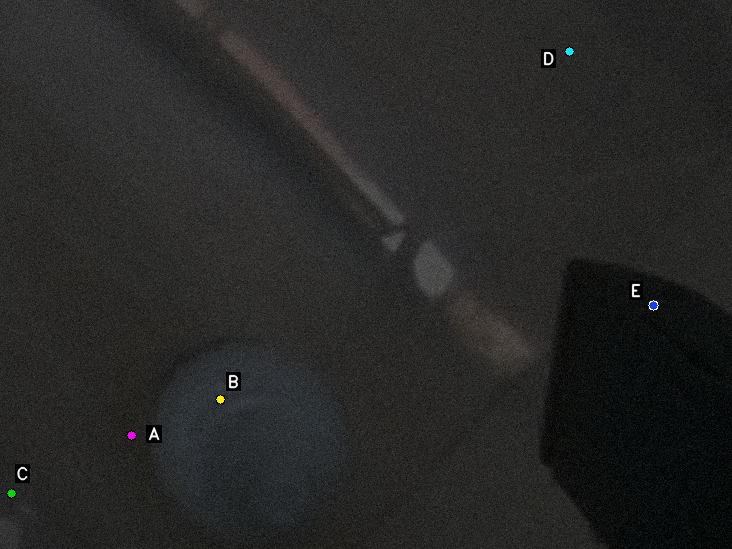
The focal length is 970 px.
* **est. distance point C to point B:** 1.9 inches.
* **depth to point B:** 7.9 inches.
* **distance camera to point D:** 8.6 inches.
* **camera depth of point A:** 7.8 inches.
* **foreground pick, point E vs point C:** Point E.
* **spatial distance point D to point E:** 5.2 inches.
